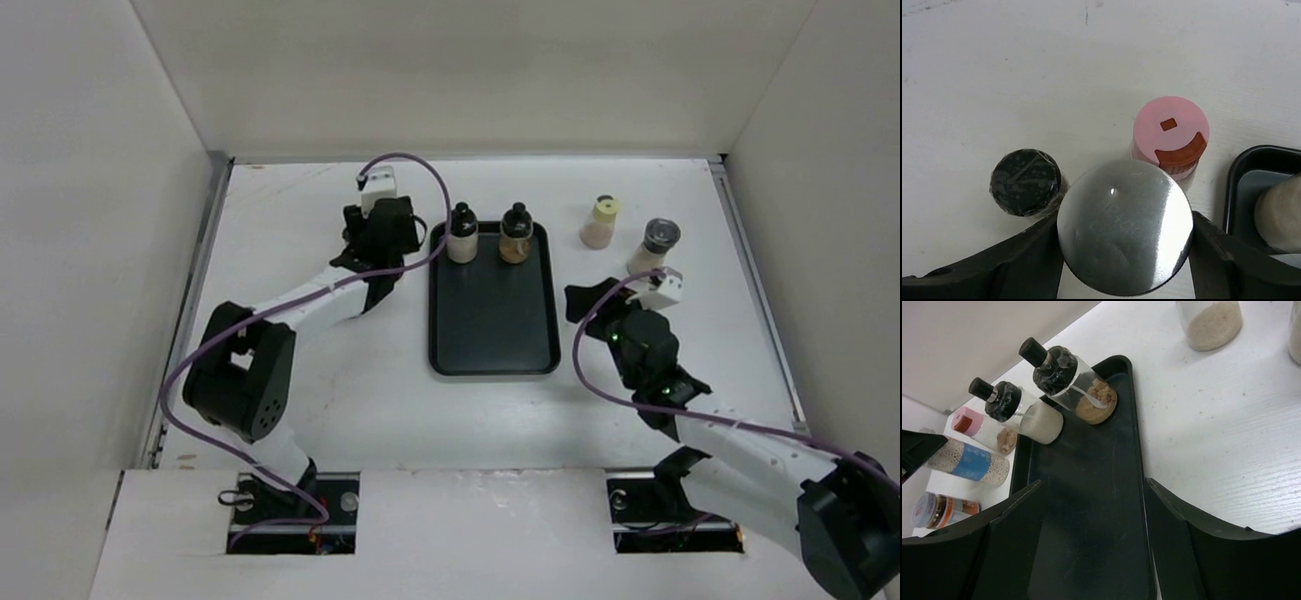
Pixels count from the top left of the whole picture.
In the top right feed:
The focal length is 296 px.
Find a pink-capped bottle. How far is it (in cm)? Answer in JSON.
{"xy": [1170, 138], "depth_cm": 17.5}
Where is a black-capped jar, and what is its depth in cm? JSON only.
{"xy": [1024, 181], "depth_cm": 16.9}
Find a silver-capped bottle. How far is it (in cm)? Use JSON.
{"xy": [1124, 226], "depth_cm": 11.9}
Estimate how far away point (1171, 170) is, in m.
0.176
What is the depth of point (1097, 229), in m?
0.119
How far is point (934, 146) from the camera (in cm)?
28.3
